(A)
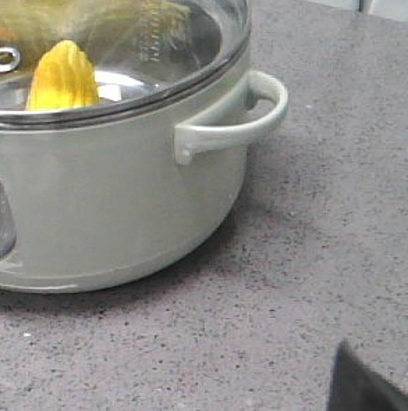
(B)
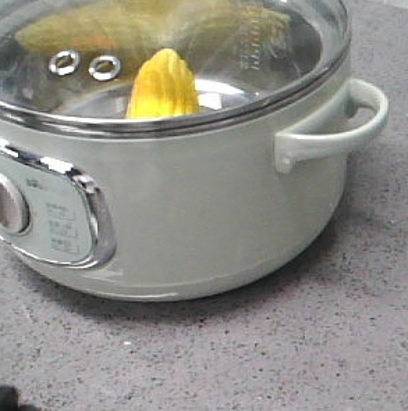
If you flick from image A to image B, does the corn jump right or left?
right
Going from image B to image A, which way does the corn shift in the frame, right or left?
left
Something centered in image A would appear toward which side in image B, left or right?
right
